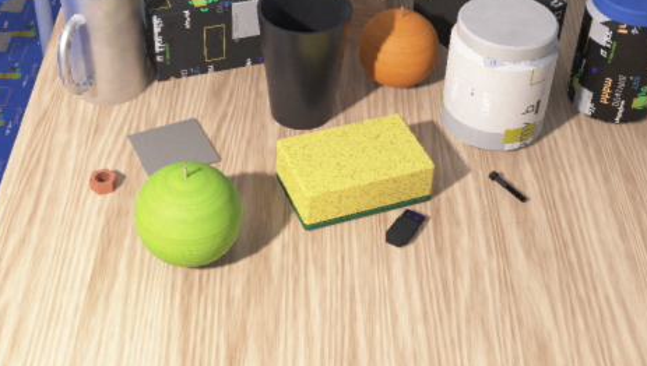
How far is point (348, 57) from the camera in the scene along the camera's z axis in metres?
1.002

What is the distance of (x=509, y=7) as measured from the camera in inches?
34.53

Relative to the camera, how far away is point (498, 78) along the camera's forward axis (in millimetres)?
852

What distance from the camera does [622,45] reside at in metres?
0.882

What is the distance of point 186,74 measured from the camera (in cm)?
96.8

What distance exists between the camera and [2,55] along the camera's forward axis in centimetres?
243.6

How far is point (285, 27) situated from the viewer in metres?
0.915

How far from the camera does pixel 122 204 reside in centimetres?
84.3

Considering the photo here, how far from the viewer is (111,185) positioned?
0.847 m
